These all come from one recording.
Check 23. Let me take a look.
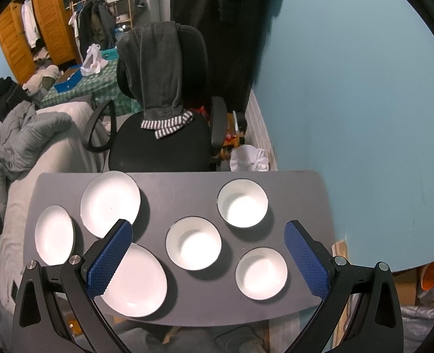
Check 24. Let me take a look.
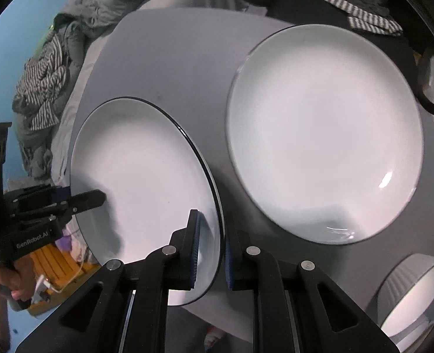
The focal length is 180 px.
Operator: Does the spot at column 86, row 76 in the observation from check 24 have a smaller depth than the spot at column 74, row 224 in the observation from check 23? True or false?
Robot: false
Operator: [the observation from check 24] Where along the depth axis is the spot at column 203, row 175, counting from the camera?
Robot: 10.2 cm
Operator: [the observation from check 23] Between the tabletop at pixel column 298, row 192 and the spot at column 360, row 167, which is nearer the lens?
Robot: the spot at column 360, row 167
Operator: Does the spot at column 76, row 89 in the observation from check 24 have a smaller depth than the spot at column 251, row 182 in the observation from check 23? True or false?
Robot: false
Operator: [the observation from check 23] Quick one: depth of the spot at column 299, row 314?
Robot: 33.0 cm
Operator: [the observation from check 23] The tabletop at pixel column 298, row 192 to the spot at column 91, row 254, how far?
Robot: 48.4 cm
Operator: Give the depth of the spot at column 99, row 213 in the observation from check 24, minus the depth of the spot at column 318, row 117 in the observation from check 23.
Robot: -31.5 cm
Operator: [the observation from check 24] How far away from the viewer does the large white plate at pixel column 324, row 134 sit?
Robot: 12.6 cm
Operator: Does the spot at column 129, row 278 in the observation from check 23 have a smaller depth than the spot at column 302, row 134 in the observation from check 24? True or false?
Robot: false
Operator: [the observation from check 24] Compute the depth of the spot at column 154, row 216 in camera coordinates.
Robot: 13.4 cm
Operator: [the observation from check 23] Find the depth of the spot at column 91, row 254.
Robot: 6.6 cm
